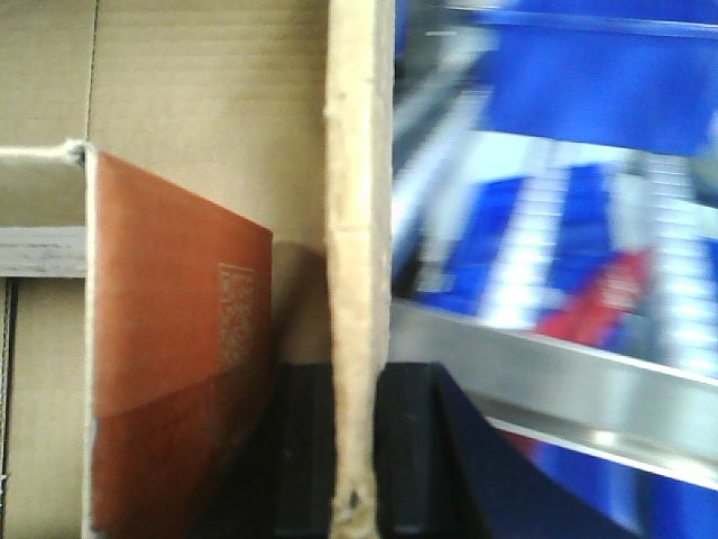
Estimate the distance between the camera and pixel (x=117, y=301).
8.9 centimeters.
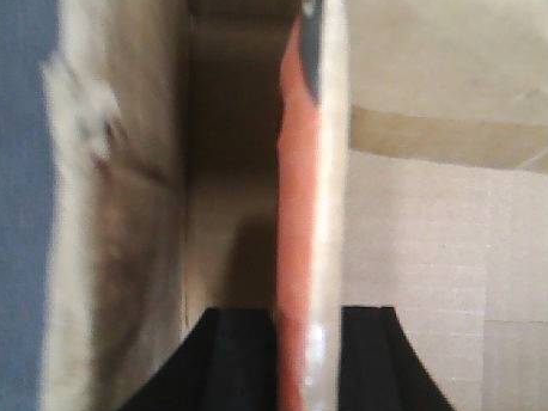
Estimate the distance between the camera and pixel (x=517, y=362).
27.6 centimeters.
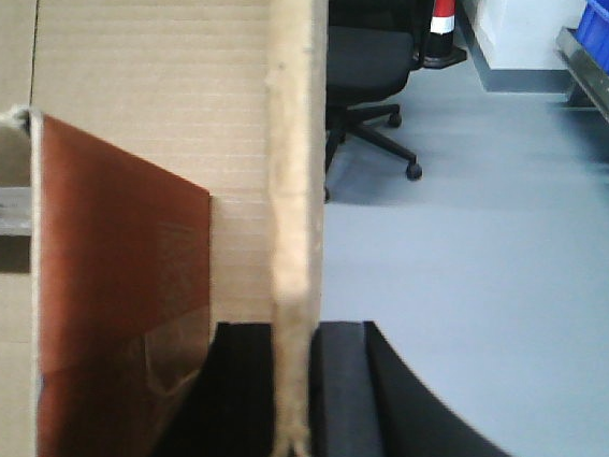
Estimate the distance between the camera and pixel (x=207, y=40).
27.9 centimeters.
